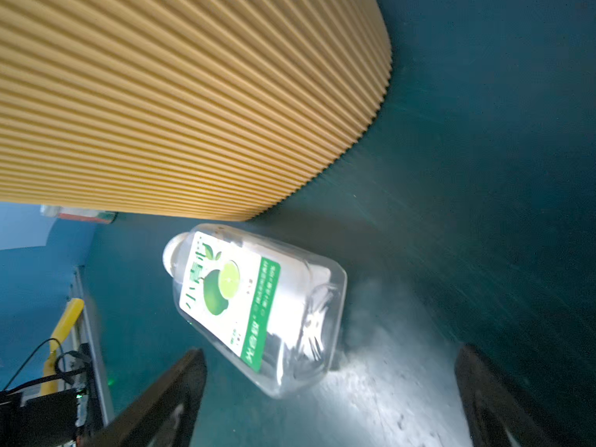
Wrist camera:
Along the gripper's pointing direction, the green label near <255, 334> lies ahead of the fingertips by 35 mm.
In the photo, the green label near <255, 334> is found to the left of the gripper.
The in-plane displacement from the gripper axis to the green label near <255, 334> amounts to 34 mm left and 29 mm down.
